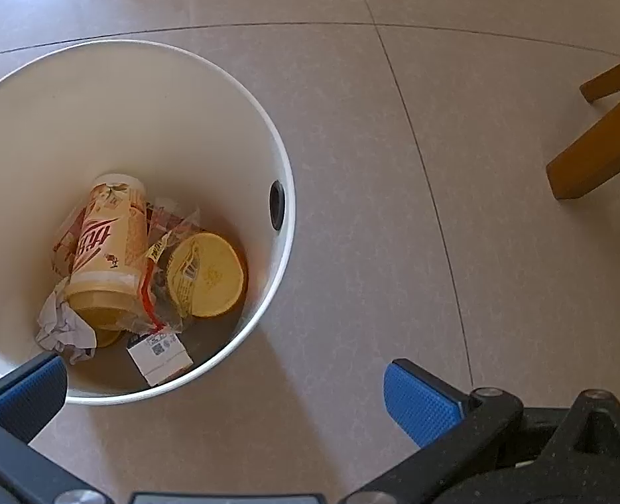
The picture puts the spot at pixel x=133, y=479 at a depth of 47 centimetres.
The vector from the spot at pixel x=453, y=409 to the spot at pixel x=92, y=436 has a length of 48 centimetres.
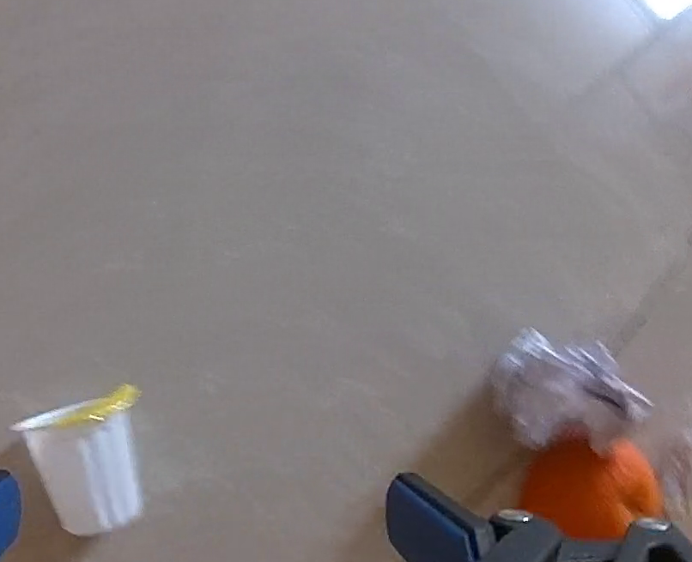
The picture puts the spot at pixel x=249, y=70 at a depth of 28 centimetres.
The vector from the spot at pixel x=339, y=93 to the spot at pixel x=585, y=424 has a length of 18 centimetres.
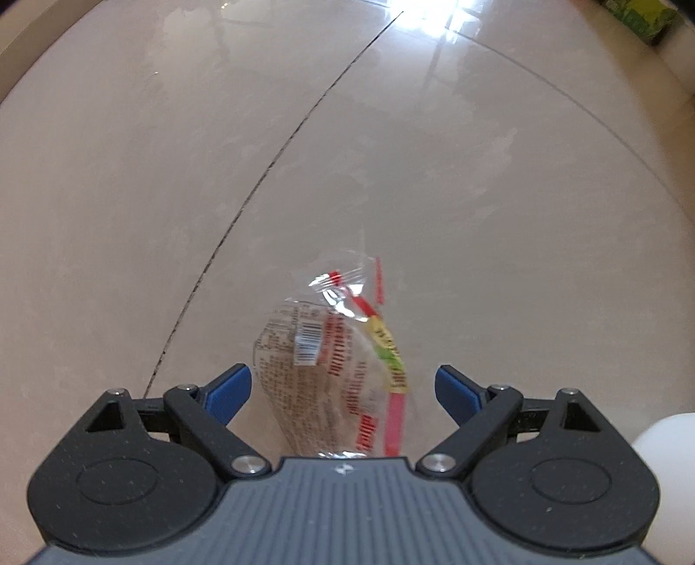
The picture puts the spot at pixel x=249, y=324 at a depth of 18 centimetres.
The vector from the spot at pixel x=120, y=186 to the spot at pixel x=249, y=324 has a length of 14 centimetres.
